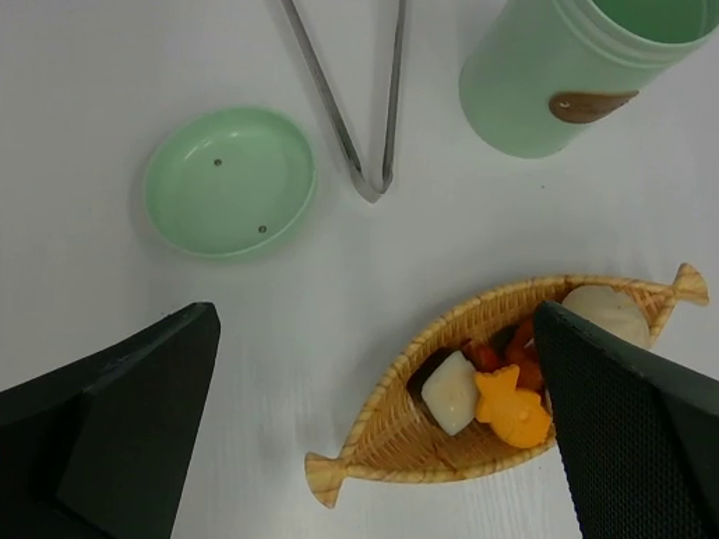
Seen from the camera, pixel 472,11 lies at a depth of 0.443 m.
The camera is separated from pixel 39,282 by 0.346 m.
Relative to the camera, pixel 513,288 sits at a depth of 0.368 m.
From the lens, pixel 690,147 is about 0.455 m away.
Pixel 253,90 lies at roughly 0.395 m from the camera.
